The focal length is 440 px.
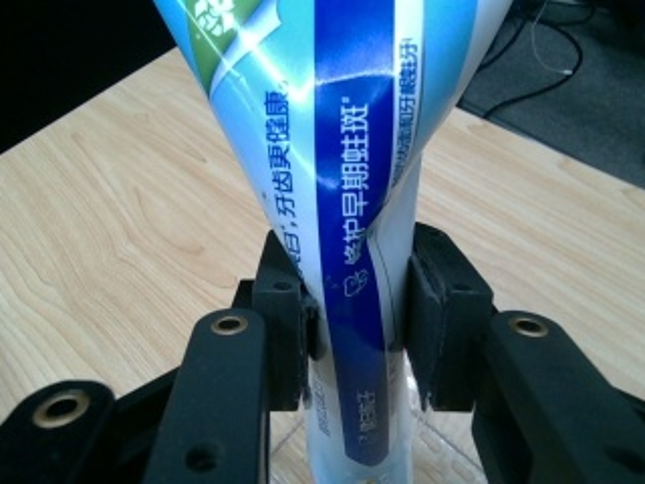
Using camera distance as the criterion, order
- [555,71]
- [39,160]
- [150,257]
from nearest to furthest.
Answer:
[150,257] < [39,160] < [555,71]

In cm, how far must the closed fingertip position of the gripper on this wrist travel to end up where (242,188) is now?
25.2

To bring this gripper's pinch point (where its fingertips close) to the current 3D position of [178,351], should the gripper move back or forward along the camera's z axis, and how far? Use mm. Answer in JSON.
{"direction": "forward", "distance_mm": 162}

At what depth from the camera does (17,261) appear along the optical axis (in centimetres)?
33.5

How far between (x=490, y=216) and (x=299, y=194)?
26.4cm

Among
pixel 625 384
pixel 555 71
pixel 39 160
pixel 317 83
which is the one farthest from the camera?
pixel 555 71

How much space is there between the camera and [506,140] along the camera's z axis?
1.131 ft

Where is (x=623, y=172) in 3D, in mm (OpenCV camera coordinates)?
(760, -176, 1106)

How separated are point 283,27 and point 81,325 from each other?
0.294 meters

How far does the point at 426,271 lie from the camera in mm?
85

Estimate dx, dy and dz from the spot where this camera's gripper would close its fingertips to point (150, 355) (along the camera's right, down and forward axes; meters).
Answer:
(-0.117, 0.066, 0.163)

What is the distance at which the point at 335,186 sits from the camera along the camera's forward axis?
0.069 m

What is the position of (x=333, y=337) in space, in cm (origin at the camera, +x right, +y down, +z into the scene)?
(0.2, 1.8, 8.4)

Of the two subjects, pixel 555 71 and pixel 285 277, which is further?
pixel 555 71

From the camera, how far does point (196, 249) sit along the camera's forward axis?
32.0 centimetres

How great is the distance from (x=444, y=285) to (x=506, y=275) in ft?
0.736

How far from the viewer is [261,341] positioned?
0.068 meters

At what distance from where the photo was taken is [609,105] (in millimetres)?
1248

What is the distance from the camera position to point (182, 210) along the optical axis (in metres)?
0.344

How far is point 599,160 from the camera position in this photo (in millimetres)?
1138

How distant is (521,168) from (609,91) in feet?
4.065

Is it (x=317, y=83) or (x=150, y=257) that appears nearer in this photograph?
(x=317, y=83)

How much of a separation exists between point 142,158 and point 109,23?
1.017 ft

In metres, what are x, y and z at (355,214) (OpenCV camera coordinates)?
(0.005, -0.004, 0.071)

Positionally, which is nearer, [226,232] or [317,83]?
[317,83]

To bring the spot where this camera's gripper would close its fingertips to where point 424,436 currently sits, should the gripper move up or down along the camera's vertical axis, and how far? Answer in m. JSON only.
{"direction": "down", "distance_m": 0.096}
